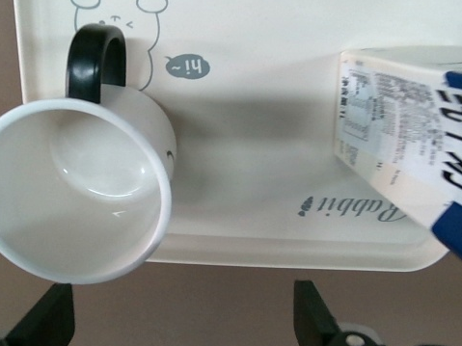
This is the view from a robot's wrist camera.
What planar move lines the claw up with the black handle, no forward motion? 1.6 inches left, 4.1 inches up.
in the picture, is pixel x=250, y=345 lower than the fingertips Yes.
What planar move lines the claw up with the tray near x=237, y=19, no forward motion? 1.1 inches right, 5.4 inches up.
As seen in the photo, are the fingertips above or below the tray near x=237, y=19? Below.
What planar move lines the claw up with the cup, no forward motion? 3.5 inches left, 1.4 inches up.
